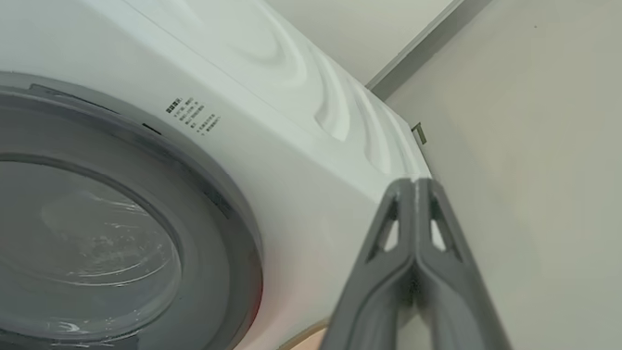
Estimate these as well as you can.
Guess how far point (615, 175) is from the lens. approximately 459 mm
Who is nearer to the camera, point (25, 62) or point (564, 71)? point (25, 62)
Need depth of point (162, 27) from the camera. approximately 445 mm
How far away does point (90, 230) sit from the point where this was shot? approximately 545 mm
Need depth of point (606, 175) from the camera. approximately 468 mm
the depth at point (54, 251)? approximately 560 mm
